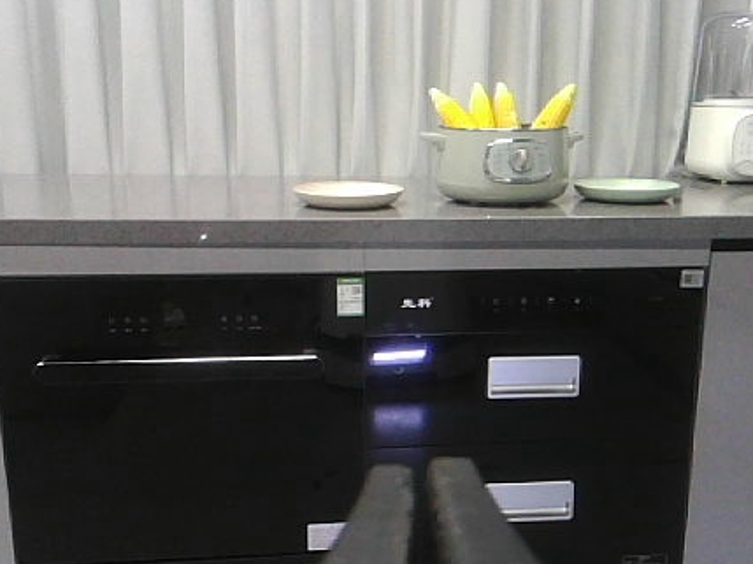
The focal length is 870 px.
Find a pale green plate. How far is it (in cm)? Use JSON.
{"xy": [629, 188], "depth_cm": 164.8}
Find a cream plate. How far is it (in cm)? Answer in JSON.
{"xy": [346, 192], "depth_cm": 157.6}
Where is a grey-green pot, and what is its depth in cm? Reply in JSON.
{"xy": [502, 164], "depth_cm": 147.2}
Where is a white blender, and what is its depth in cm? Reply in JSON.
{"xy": [745, 99], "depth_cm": 192.7}
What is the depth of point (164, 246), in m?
1.36
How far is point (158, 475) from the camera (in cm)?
144.7
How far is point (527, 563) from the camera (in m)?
0.09
